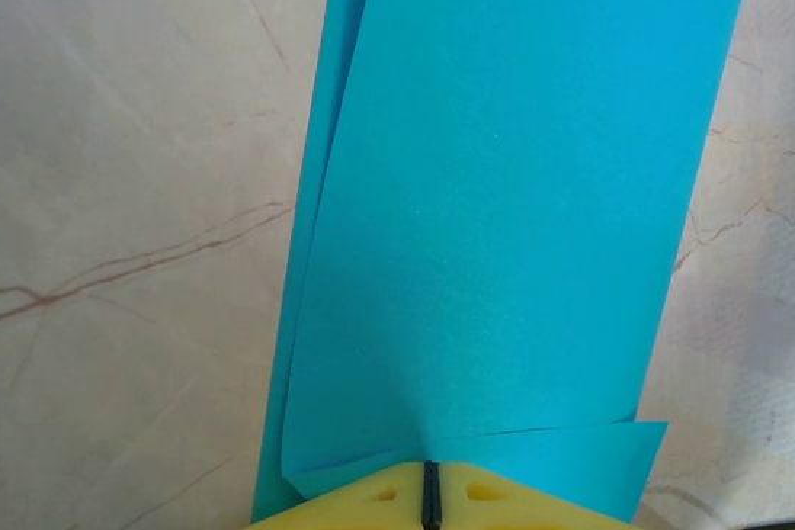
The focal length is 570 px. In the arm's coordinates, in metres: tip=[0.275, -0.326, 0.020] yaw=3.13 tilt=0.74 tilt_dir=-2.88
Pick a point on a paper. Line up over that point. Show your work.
Paper: pixel (507, 188)
Where the gripper would land: (421, 485)
Gap right in the picture ≈ 0.017 m
Gap up in the picture ≈ 0.048 m
Picture right, in the arm's axes = (cos(yaw), sin(yaw)) = (cos(3.13), sin(3.13)) = (-1.000, 0.012)
Picture up, in the arm's axes = (-sin(yaw), cos(yaw)) = (-0.012, -1.000)
Move = gap right × picture right + gap up × picture up = 0.017 × (-1.000, 0.012) + 0.048 × (-0.012, -1.000) = (-0.018, -0.048) m
Target = tip + move = (0.275, -0.326) + (-0.018, -0.048) = (0.257, -0.374) m
Distance to move = √((-0.018)² + (-0.048)²) = 0.051 m
Lined up before the move (within 0.02 m)? 0.051 ≥ 0.02, so no
